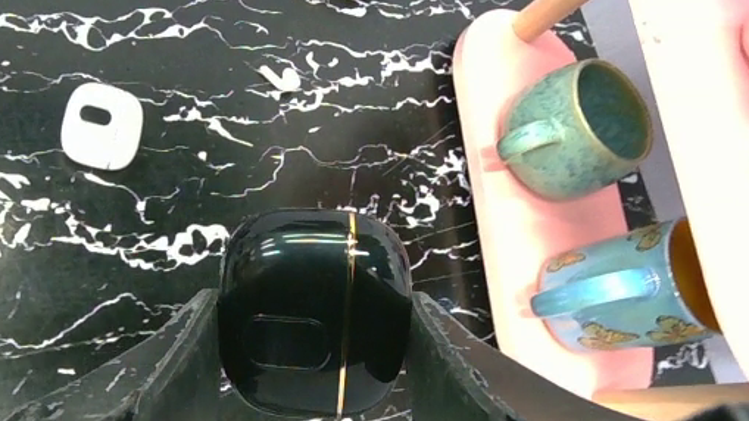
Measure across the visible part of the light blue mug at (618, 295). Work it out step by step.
Actual size ≈ 7.8 cm
Endpoints: (603, 242), (634, 347)
Size in pixels = √((634 - 603)² + (347 - 242)²) = 109 px
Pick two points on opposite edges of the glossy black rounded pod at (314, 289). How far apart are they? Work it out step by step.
Actual size ≈ 4.8 cm
Endpoints: (314, 209), (314, 414)
Size in pixels = 414 - 209 = 205 px
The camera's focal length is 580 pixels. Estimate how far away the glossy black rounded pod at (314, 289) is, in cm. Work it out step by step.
Distance = focal length · actual size / size in pixels = 580 · 4.8 / 205 = 13.6 cm
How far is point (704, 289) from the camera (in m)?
0.369
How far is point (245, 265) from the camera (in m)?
0.126
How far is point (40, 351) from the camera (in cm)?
31.9
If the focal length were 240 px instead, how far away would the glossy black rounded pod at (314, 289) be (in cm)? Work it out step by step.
Distance = focal length · actual size / size in pixels = 240 · 4.8 / 205 = 5.6 cm
